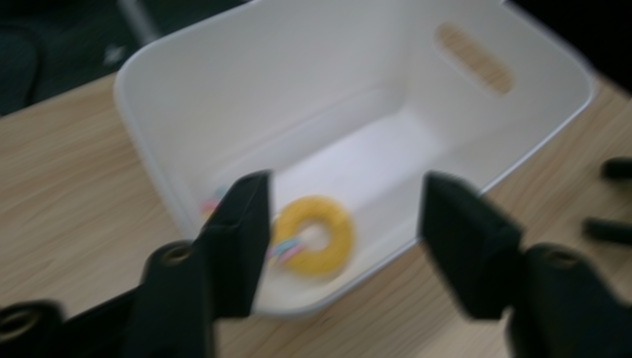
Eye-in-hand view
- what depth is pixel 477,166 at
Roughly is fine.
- About 310 millimeters.
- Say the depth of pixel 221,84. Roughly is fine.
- About 243 millimeters.
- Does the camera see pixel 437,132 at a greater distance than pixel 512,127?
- Yes.
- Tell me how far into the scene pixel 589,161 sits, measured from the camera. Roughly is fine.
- About 352 millimeters.
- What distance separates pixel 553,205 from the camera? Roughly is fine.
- About 327 millimeters.
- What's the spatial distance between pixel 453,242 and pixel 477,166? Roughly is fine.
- About 256 millimeters.
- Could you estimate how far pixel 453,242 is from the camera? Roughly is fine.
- About 85 millimeters.
